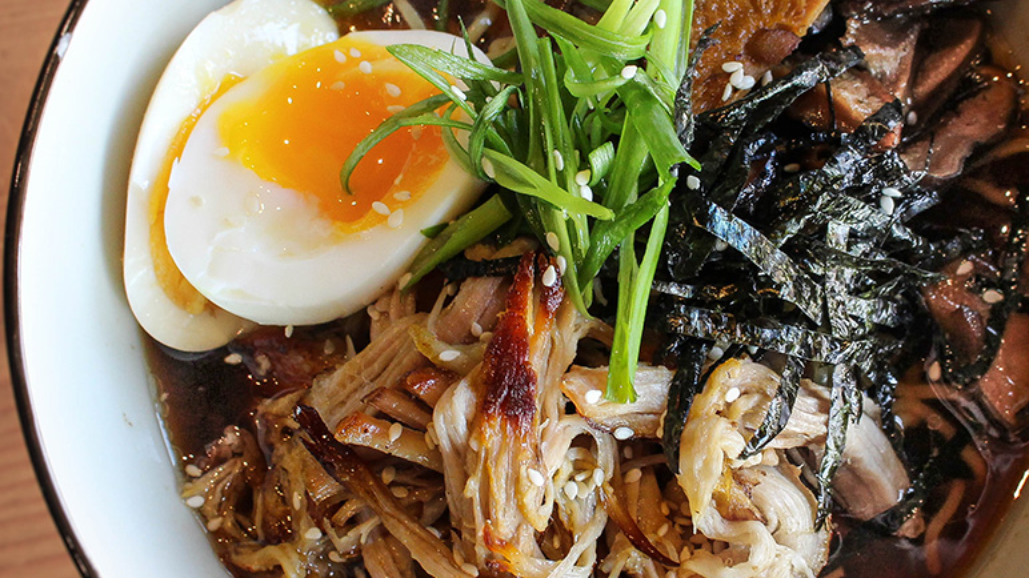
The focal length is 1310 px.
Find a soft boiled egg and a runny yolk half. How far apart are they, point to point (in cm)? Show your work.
Soft boiled egg: at (295, 192), depth ≈ 21.0 cm
Runny yolk half: at (332, 125), depth ≈ 21.2 cm
Offset in the image plane ≈ 1.2 cm
Depth offset = 21.2 - 21.0 = 0.2 cm
Total distance = sqrt(offset in the image plane^2 + depth offset^2) = sqrt(1.2^2 + 0.2^2) = 1.2 cm
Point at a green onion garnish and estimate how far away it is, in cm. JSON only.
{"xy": [569, 120], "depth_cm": 19.7}
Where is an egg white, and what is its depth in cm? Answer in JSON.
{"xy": [165, 116], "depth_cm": 21.1}
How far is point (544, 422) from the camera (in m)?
0.19
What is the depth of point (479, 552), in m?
0.19
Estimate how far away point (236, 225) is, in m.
0.21
